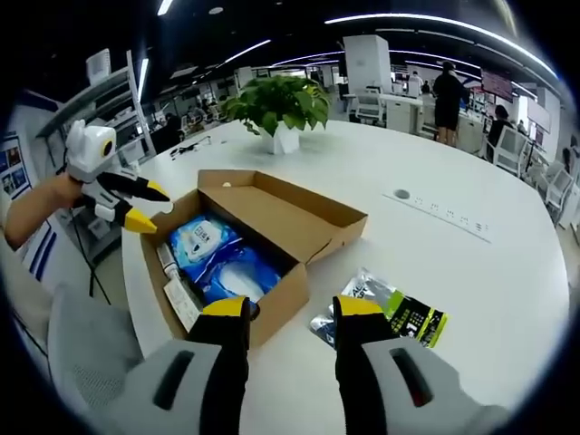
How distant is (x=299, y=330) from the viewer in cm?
21.1

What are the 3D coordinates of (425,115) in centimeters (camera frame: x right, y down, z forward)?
(196.7, -144.0, 198.6)

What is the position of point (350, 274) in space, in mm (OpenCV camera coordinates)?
(89, 89, 265)

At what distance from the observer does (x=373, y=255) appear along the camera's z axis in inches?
11.20

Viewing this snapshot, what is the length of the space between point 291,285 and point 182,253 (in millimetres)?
238

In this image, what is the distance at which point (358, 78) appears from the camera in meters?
4.042

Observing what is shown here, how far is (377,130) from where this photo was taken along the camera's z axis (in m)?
0.828

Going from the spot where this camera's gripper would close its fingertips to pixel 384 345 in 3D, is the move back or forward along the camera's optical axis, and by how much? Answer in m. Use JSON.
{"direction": "back", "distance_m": 0.077}

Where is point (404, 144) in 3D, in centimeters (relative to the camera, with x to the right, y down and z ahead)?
(47.0, -28.7, 64.7)

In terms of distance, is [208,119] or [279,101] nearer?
[279,101]

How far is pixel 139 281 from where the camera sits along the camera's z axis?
29.3cm

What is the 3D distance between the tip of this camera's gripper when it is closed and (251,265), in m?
0.122

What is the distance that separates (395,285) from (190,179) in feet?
2.343

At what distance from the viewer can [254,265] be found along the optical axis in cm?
23.1

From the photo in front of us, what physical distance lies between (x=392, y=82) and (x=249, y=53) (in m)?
4.574

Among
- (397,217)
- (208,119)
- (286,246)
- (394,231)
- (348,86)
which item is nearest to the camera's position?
(286,246)

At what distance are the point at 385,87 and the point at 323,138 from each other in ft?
16.375

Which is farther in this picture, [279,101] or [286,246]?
[279,101]

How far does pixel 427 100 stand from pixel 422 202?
2725 millimetres

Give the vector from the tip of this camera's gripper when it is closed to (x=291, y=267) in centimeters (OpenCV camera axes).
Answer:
(-1.0, 0.4, 8.0)

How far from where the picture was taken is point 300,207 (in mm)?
379

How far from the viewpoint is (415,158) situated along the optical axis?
53.8cm

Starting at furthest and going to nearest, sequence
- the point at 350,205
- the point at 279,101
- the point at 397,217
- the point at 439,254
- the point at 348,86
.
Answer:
the point at 348,86, the point at 279,101, the point at 350,205, the point at 397,217, the point at 439,254

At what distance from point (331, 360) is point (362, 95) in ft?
11.178

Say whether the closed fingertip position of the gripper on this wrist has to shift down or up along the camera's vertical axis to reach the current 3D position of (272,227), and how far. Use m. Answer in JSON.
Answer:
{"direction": "up", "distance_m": 0.038}

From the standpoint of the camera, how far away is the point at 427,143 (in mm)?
650
